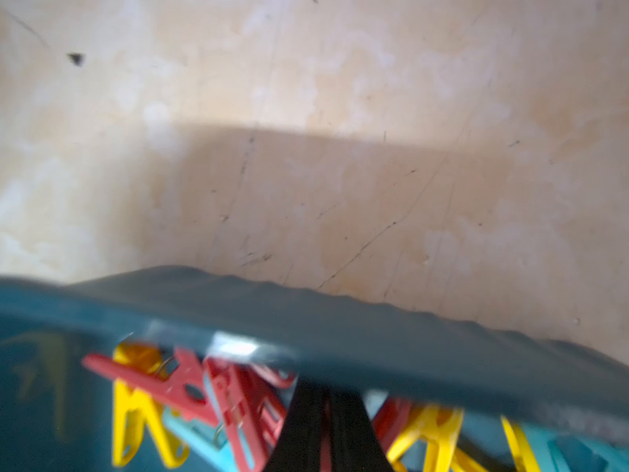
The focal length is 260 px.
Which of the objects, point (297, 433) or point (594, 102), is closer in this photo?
point (297, 433)

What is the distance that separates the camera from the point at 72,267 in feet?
0.430

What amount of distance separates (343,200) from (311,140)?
2.6 cm

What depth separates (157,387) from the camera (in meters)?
0.109

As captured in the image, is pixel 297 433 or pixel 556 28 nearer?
pixel 297 433

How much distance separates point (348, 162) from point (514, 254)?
0.075 metres

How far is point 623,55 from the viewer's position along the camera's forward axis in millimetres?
92

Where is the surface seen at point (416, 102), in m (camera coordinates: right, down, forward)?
(0.041, -0.049, 0.103)

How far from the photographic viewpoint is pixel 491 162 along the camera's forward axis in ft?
0.332

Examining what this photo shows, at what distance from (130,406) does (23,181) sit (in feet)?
0.367

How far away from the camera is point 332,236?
0.112 meters

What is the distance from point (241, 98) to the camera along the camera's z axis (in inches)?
4.40

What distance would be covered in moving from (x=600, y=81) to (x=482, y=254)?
7.1 cm

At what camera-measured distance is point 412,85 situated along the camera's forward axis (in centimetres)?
10.2

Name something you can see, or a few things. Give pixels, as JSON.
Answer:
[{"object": "storage box", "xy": [392, 339]}]

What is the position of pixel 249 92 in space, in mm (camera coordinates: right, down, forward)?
(-27, -56, 111)

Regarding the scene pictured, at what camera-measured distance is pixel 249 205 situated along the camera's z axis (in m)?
0.116
